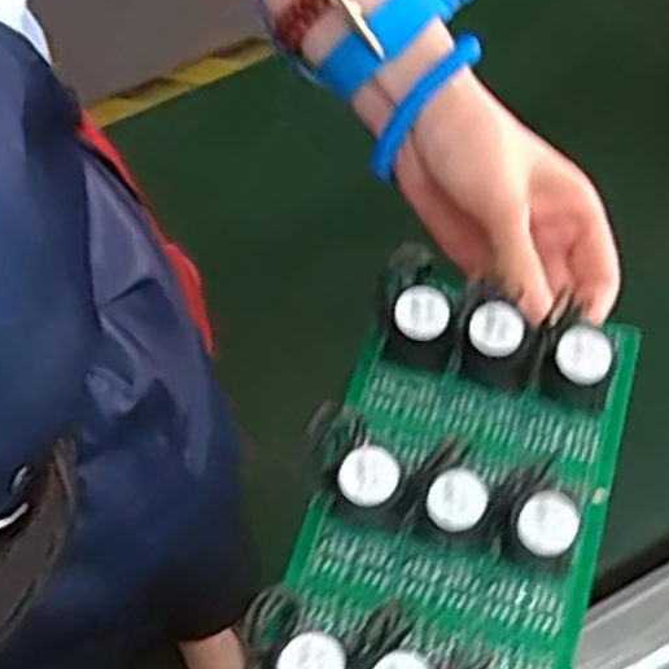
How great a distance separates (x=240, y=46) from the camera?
1684 mm

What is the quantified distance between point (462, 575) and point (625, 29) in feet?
6.174

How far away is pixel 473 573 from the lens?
0.362 metres

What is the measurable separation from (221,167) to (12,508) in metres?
1.080

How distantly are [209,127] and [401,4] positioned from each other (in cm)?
112.5

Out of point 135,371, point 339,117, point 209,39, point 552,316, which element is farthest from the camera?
point 209,39

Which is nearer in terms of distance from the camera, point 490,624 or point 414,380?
point 490,624

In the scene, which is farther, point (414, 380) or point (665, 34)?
point (665, 34)

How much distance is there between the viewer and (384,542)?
369 mm

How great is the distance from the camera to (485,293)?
15.65 inches

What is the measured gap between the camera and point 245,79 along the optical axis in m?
1.517

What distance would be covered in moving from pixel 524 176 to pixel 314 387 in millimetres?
1057

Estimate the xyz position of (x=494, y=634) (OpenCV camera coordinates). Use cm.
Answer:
(5.6, 10.5, 35.2)

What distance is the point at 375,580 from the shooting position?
36.4cm

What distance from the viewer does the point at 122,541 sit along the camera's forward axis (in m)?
0.622

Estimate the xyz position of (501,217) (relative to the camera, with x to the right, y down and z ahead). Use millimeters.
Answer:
(65, -46, 407)

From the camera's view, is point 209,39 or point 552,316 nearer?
point 552,316

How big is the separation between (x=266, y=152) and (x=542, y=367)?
1.161 m

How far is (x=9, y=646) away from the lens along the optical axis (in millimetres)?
611

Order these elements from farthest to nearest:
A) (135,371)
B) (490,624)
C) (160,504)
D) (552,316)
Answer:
(160,504)
(135,371)
(552,316)
(490,624)

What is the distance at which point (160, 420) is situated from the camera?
0.567 meters

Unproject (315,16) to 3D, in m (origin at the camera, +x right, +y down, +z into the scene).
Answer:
(-0.006, -0.127, 0.433)

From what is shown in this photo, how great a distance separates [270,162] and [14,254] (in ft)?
3.977
